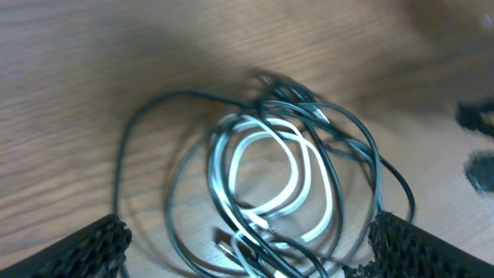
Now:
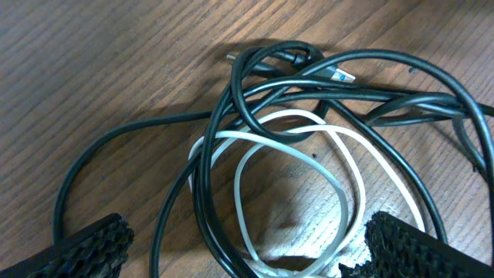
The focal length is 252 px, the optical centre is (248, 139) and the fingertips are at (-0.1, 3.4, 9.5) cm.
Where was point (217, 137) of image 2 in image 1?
[243, 117]
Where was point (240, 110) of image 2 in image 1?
[260, 108]
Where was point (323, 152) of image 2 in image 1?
[294, 154]
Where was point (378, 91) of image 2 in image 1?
[335, 130]
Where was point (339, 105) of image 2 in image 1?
[312, 129]
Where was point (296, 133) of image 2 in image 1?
[283, 134]
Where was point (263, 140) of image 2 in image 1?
[267, 129]
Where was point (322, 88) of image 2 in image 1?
[306, 116]
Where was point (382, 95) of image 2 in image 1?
[336, 132]
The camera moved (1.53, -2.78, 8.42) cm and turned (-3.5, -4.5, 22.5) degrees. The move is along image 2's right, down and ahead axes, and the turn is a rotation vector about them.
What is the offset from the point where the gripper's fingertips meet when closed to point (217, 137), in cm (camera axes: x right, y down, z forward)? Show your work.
In image 1: (243, 117)
Lens distortion: small
Corrected for the turn = (243, 117) rotated by (3.5, 4.5, -22.5) degrees = (251, 102)
Parallax in y = 102 - 137 = -35 px
Pixels from centre = 102 - 139 = -37 px
Depth = (focal length × move down - pixels from centre × move ahead) / parallax = (252 × (-2.78) - (-37) × 8.42) / (-35) = (-700.56 - (-311.54)) / (-35) = -389.02 / (-35) = 11.1 cm
Right of the camera = (x - centre x) × depth / focal length = (217 - 248) × 11.1 / 252 = -1.4 cm
Down from the camera = (y - centre y) × depth / focal length = (137 - 139) × 11.1 / 252 = -0.1 cm
Offset = (right, down, depth) - fingertips = (-1.4, -0.1, 11.1) - (-0.1, 3.4, 9.5) = (-1.3, -3.5, 1.6) cm
Between the fingers? no
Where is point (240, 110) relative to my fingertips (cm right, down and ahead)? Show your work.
In image 1: (260, 108)
Lens distortion: small
Corrected for the turn = (260, 108) rotated by (3.5, 4.5, -22.5) degrees = (264, 86)
Parallax in x = 264 - 240 = 24 px
Pixels from centre = 264 - 248 = 16 px
Depth = (focal length × move right - pixels from centre × move ahead) / parallax = (252 × 1.53 - 16 × 8.42) / 24 = (385.56 - 134.72) / 24 = 250.84 / 24 = 10.5 cm
Right of the camera = (x - centre x) × depth / focal length = (240 - 248) × 10.5 / 252 = -0.3 cm
Down from the camera = (y - centre y) × depth / focal length = (110 - 139) × 10.5 / 252 = -1.2 cm
Offset = (right, down, depth) - fingertips = (-0.3, -1.2, 10.5) - (-0.1, 3.4, 9.5) = (-0.2, -4.6, 1.0) cm
Between the fingers? no
